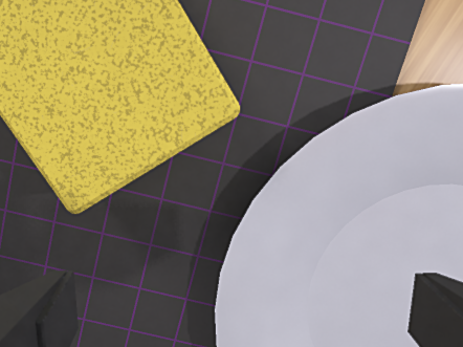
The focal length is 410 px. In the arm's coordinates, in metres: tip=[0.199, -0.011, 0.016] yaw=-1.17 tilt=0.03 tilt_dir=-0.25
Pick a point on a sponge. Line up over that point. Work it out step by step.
Sponge: at (83, 69)
Where the gripper would land: (221, 209)
Error right in the image ≈ -0.049 m
Error up in the image ≈ 0.061 m
Image right, in the arm's axes = (cos(yaw), sin(yaw)) = (cos(-1.17), sin(-1.17)) = (0.390, -0.921)
Image up, in the arm's axes = (-sin(yaw), cos(yaw)) = (0.921, 0.390)
Move = error right · image right + error up · image up = -0.049 · (0.390, -0.921) + 0.061 · (0.921, 0.390) = (0.037, 0.069) m
Target = tip + move = (0.199, -0.011) + (0.037, 0.069) = (0.236, 0.058) m
Distance to move = √(0.037² + 0.069²) = 0.078 m
Lined up before moving (within 0.02 m)? 0.078 ≥ 0.02, so no
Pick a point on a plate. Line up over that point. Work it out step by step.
Plate: at (378, 222)
Where the gripper would land: (221, 209)
Error right in the image ≈ 0.068 m
Error up in the image ≈ -0.005 m
Image right, in the arm's axes = (cos(yaw), sin(yaw)) = (cos(-1.17), sin(-1.17)) = (0.390, -0.921)
Image up, in the arm's axes = (-sin(yaw), cos(yaw)) = (0.921, 0.390)
Move = error right · image right + error up · image up = 0.068 · (0.390, -0.921) + (-0.005) · (0.921, 0.390) = (0.022, -0.065) m
Target = tip + move = (0.199, -0.011) + (0.022, -0.065) = (0.221, -0.076) m
Distance to move = √(0.022² + (-0.065)²) = 0.069 m
Lined up before moving (within 0.02 m)? 0.069 ≥ 0.02, so no
